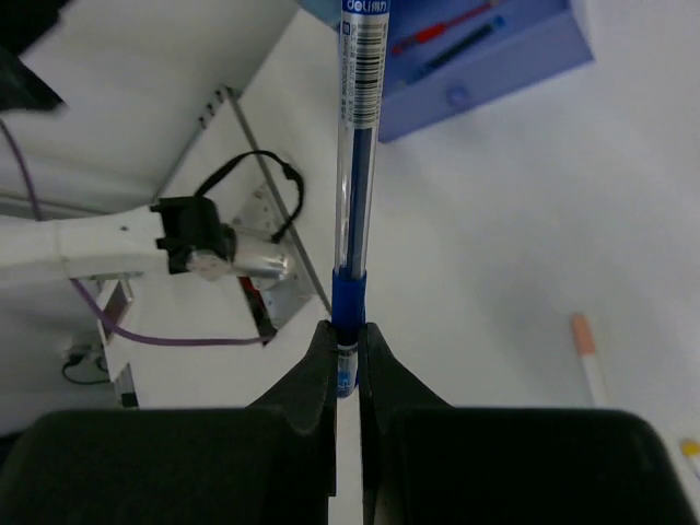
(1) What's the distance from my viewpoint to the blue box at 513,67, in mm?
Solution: 362 millimeters
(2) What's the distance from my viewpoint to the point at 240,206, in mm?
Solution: 661 millimeters
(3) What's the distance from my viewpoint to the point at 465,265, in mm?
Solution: 418 millimeters
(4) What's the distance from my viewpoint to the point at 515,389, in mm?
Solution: 376 millimeters
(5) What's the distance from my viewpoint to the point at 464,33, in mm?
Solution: 436 millimeters
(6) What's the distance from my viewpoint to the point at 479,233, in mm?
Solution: 412 millimeters
